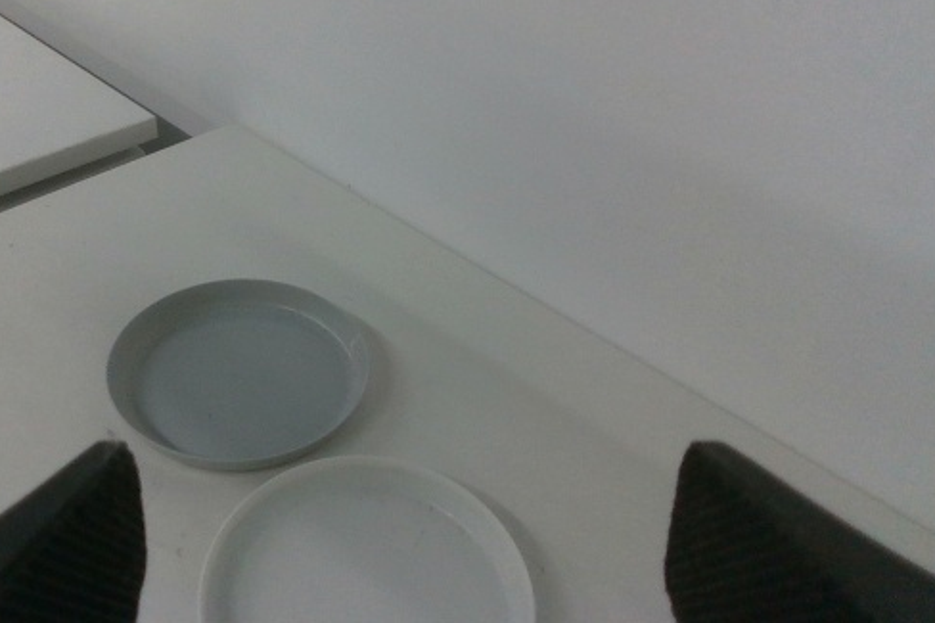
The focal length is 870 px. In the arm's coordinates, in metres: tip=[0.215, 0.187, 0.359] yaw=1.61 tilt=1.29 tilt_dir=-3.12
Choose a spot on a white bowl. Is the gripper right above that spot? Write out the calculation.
White bowl: at (366, 547)
Spot straight below the gripper: below the picture
Error right in the picture ~ 0.024 m
Error up in the picture ~ 0.251 m
Picture right, in the arm's axes = (cos(yaw), sin(yaw)) = (cos(1.61), sin(1.61)) = (-0.039, 0.999)
Picture up, in the arm's axes = (-sin(yaw), cos(yaw)) = (-0.999, -0.039)
Move = error right * picture right + error up * picture up = 0.024 * (-0.039, 0.999) + 0.251 * (-0.999, -0.039) = (-0.252, 0.014) m
Goal = tip + move = (0.215, 0.187) + (-0.252, 0.014) = (-0.037, 0.201) m
Length of the move = sqrt((-0.252)**2 + 0.014**2) = 0.252 m
Lined up (within 0.02 m)? 0.252 >= 0.02, so no
